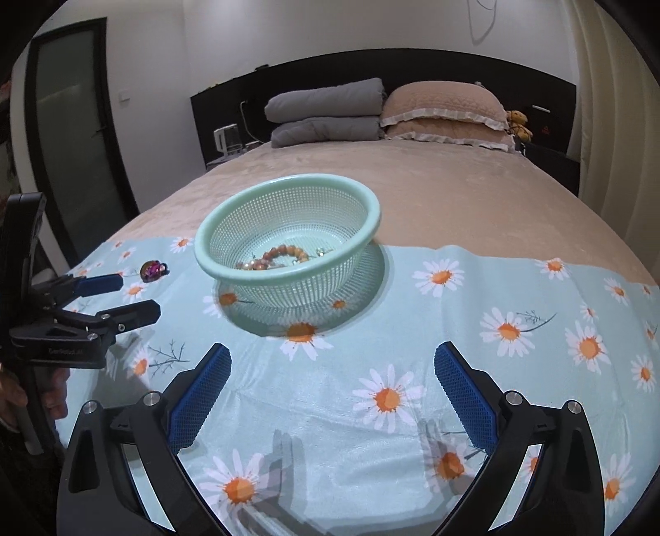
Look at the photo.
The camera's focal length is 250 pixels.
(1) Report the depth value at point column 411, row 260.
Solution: About 29.2 centimetres
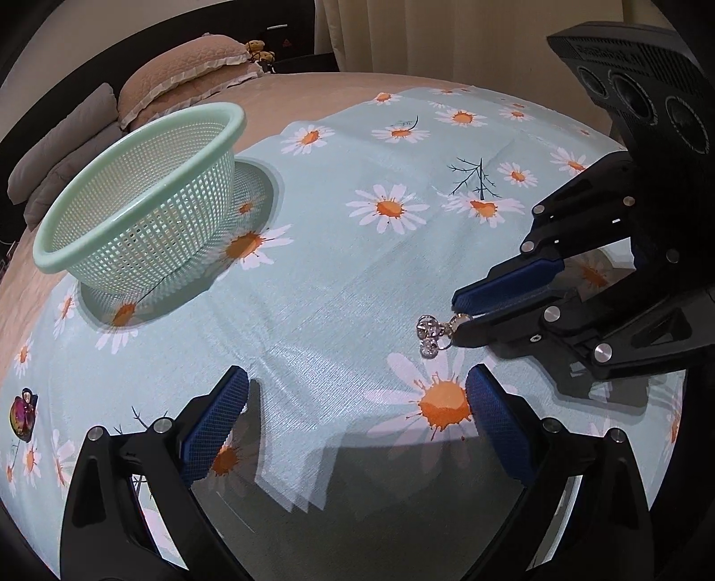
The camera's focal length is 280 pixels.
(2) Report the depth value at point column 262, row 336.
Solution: About 13.1 centimetres
